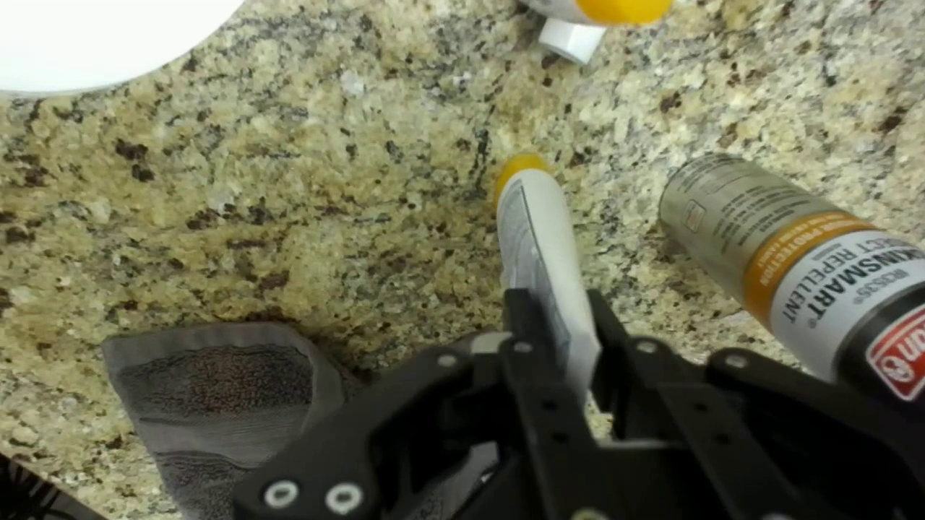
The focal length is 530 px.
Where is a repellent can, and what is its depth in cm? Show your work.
Pixel: (795, 266)
Edge pixels: (774, 336), (839, 209)
Size in pixels = sqrt((839 - 774)^2 + (336 - 209)^2) = 143 px
Actual size: about 5.2 cm
Depth = focal length * actual size / size in pixels = 530 * 5.2 / 143 = 19.3 cm
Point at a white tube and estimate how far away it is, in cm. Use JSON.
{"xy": [553, 238], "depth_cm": 16.4}
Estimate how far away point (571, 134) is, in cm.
24.7
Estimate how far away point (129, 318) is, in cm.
27.0
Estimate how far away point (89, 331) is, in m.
0.27
